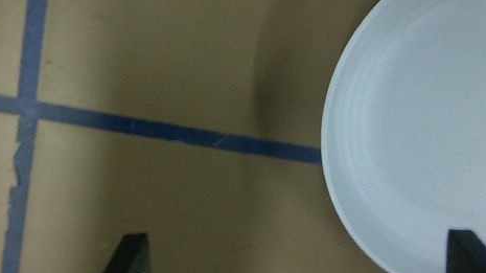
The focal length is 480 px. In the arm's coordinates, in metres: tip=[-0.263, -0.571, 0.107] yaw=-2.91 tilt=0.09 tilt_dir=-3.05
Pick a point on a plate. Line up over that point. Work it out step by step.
Plate: at (455, 123)
Spot straight below the gripper: (263, 145)
Error right in the image: about 0.111 m
Error up in the image: about 0.009 m
Image right, in the arm's axes = (cos(yaw), sin(yaw)) = (cos(-2.91), sin(-2.91)) = (-0.973, -0.230)
Image up, in the arm's axes = (-sin(yaw), cos(yaw)) = (0.230, -0.973)
Move = error right * image right + error up * image up = 0.111 * (-0.973, -0.230) + 0.009 * (0.230, -0.973) = (-0.106, -0.034) m
New position = tip + move = (-0.263, -0.571) + (-0.106, -0.034) = (-0.369, -0.605) m
Distance to move = sqrt((-0.106)^2 + (-0.034)^2) = 0.111 m
Lined up to begin with (within 0.02 m)? 0.111 >= 0.02, so no
